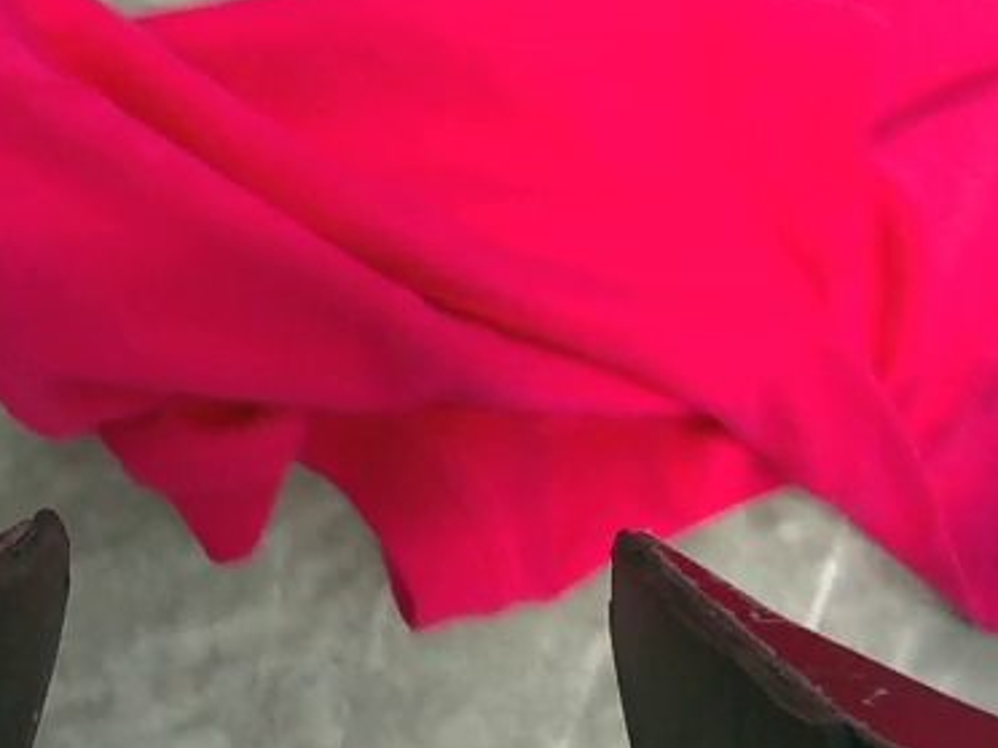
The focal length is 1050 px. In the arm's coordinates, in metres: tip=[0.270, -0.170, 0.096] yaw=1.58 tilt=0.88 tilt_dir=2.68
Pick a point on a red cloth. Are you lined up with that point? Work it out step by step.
Red cloth: at (556, 245)
Going straight down, the gripper lands at: (181, 473)
Error right in the image: about 0.089 m
Error up in the image: about 0.047 m
Image right, in the arm's axes = (cos(yaw), sin(yaw)) = (cos(1.58), sin(1.58)) = (-0.009, 1.000)
Image up, in the arm's axes = (-sin(yaw), cos(yaw)) = (-1.000, -0.009)
Move = error right * image right + error up * image up = 0.089 * (-0.009, 1.000) + 0.047 * (-1.000, -0.009) = (-0.048, 0.089) m
Target = tip + move = (0.270, -0.170) + (-0.048, 0.089) = (0.222, -0.081) m
Distance to move = sqrt((-0.048)^2 + 0.089^2) = 0.101 m
Lined up (within 0.02 m)? 0.101 >= 0.02, so no
